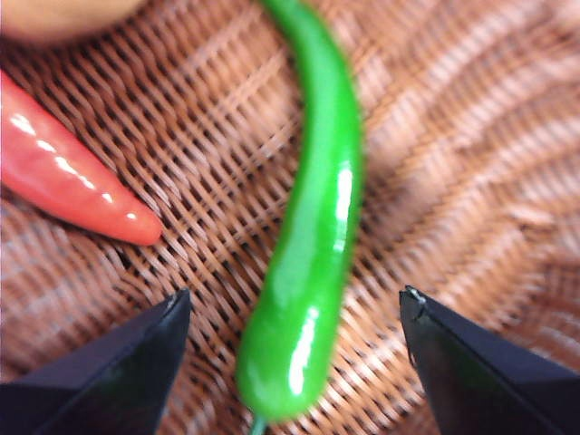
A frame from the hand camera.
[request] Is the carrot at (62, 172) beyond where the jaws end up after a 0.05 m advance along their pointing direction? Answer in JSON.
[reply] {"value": false}
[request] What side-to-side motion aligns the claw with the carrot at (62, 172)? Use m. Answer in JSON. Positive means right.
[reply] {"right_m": -0.082}
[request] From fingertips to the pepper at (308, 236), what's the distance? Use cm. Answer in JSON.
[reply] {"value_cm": 2.3}
